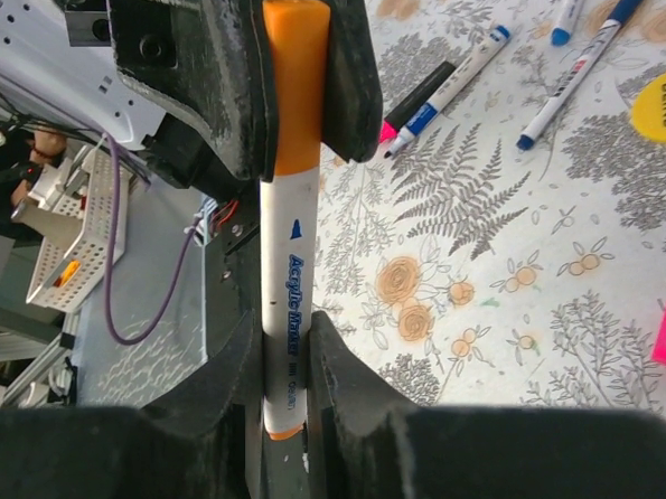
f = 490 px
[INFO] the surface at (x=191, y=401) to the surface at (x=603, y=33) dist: 38 cm
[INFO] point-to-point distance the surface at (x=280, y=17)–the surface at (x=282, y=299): 6 cm
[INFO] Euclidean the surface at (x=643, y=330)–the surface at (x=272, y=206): 24 cm
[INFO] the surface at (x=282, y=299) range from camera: 11 cm
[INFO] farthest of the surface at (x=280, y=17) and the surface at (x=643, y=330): the surface at (x=643, y=330)
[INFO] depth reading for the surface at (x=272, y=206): 10 cm
